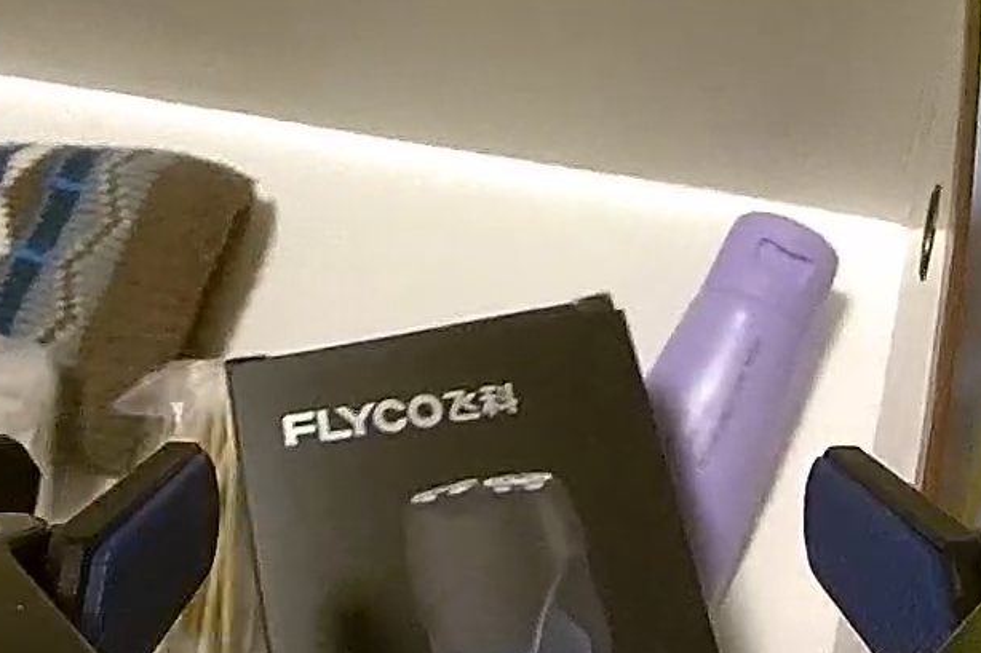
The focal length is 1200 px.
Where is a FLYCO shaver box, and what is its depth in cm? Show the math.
Position in the image: (476, 545)
Endpoints: (264, 615), (688, 541)
Size in the image = sqrt((688 - 264)^2 + (615 - 541)^2) = 430 px
True size ≈ 7.7 cm
Distance = focal length * true size / size in the image = 1200 * 7.7 / 430 = 21.5 cm
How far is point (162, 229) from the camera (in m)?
0.307
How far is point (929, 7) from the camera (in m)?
0.240
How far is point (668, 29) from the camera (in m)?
0.272
